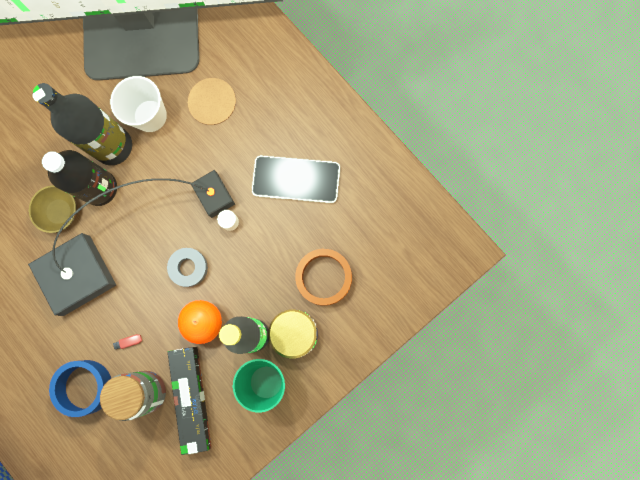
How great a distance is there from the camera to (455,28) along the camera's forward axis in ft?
7.356

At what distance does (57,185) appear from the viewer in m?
1.217

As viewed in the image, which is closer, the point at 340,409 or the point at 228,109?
the point at 228,109

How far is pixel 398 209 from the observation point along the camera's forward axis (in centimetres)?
133.2

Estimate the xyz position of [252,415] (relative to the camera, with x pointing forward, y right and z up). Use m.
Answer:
(1.300, -0.119, -0.309)

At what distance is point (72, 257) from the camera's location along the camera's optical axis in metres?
1.312

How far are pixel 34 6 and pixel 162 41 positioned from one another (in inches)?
9.17

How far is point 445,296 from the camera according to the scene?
51.44 inches

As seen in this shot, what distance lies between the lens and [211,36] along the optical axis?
139.8 centimetres

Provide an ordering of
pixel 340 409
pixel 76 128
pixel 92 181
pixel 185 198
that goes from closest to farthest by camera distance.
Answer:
1. pixel 76 128
2. pixel 92 181
3. pixel 185 198
4. pixel 340 409

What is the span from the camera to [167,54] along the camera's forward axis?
138.8cm

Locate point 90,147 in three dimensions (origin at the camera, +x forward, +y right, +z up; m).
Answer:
(1.249, -0.388, 0.156)

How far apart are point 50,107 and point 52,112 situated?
0.025m

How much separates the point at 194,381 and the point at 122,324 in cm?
17.7

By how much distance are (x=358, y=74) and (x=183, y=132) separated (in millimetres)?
989

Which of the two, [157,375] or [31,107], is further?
[31,107]

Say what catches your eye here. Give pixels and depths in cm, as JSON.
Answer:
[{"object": "bowl", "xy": [51, 209], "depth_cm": 136.8}]

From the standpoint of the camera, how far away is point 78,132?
1.182 meters
